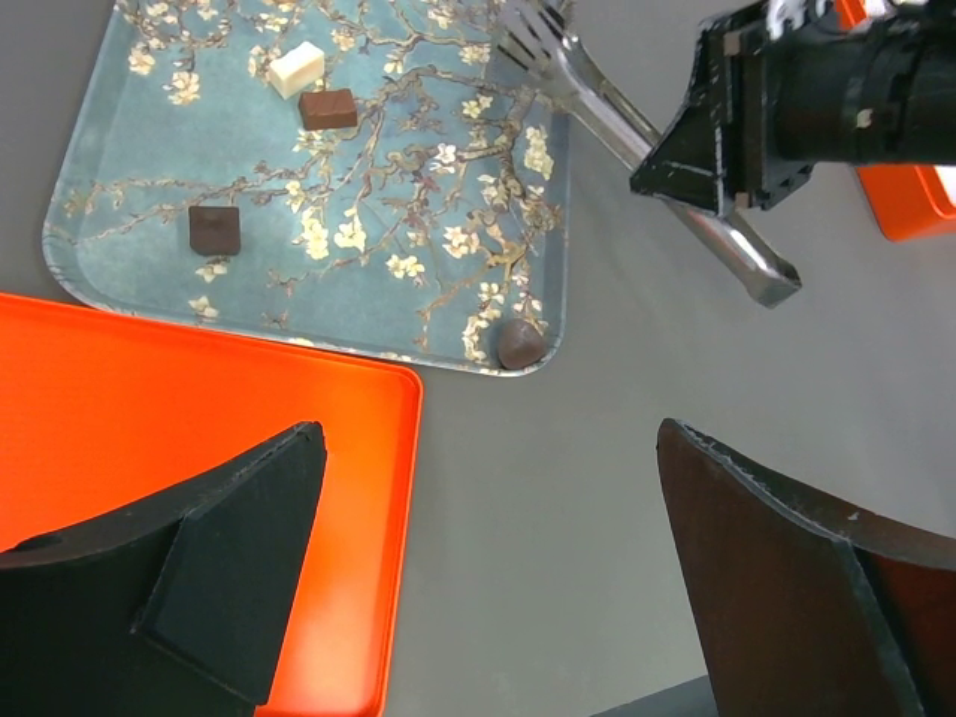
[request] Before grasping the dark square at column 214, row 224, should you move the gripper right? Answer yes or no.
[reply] No.
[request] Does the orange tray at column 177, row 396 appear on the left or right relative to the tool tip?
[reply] left
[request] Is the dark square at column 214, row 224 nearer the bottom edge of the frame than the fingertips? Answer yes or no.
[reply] No.
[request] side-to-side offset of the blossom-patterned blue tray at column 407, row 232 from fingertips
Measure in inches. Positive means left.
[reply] +2.2
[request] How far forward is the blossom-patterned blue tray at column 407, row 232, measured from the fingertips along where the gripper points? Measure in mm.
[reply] 233
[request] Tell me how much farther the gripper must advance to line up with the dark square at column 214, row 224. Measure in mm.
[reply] 191
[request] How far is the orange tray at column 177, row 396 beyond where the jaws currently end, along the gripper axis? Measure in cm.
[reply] 10.7
